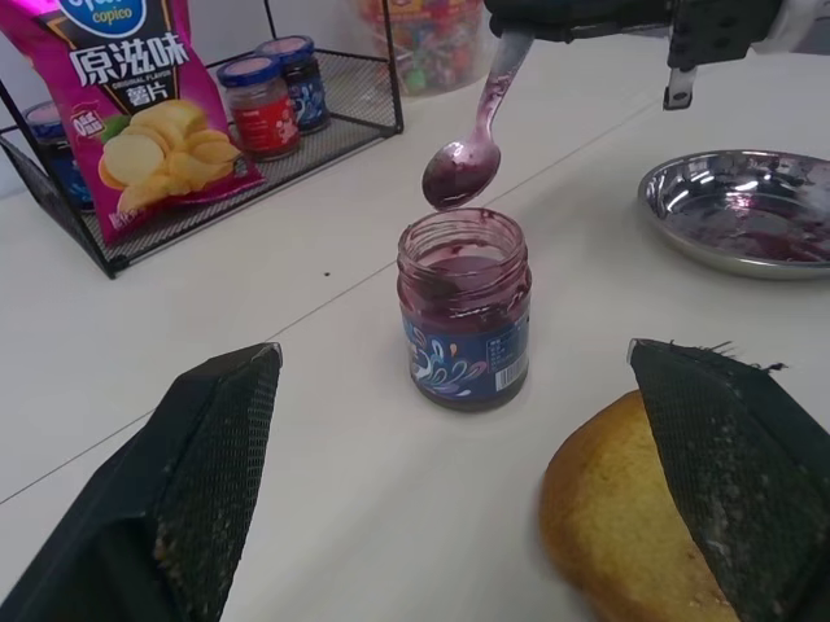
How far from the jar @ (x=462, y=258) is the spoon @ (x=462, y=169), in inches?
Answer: Approximately 1.5 inches
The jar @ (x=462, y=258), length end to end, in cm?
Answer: Approximately 8.9 centimeters
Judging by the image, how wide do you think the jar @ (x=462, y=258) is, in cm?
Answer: Approximately 5.1 centimeters
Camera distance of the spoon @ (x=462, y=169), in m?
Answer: Approximately 0.203 meters
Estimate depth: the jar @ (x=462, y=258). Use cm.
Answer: Approximately 22.0 centimeters
